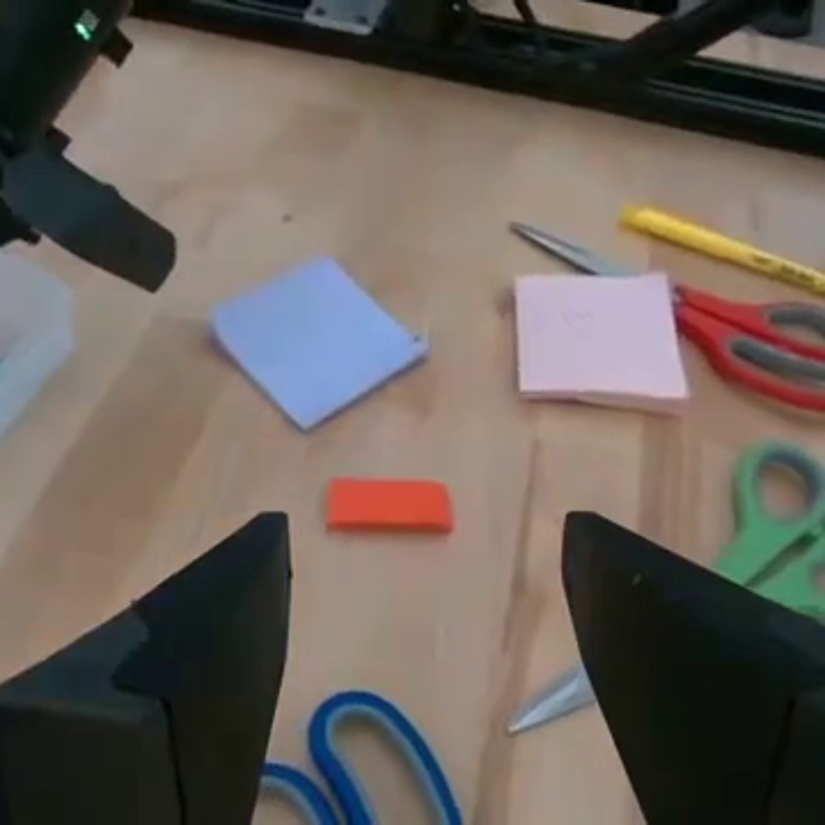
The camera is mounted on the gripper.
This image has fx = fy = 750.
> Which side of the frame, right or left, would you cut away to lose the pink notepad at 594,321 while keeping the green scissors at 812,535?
left
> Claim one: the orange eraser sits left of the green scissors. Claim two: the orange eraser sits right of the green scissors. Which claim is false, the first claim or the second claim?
the second claim
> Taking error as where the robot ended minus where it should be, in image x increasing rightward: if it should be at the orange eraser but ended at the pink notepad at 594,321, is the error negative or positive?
positive
